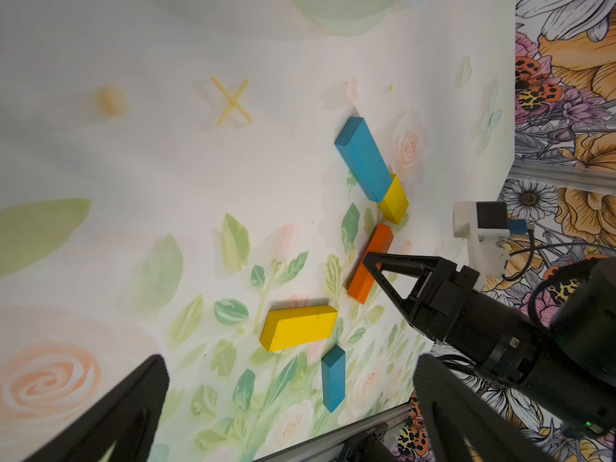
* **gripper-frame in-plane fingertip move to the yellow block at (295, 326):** 0.1 cm to the right, 9.7 cm down
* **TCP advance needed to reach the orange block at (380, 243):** 19.8 cm
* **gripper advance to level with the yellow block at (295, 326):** 10.9 cm
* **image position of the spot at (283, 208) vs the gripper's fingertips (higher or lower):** Higher
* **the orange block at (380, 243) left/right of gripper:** Right
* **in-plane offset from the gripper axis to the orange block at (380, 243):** 10.0 cm to the right, 6.7 cm down
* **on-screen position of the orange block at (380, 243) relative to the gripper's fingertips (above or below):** Above
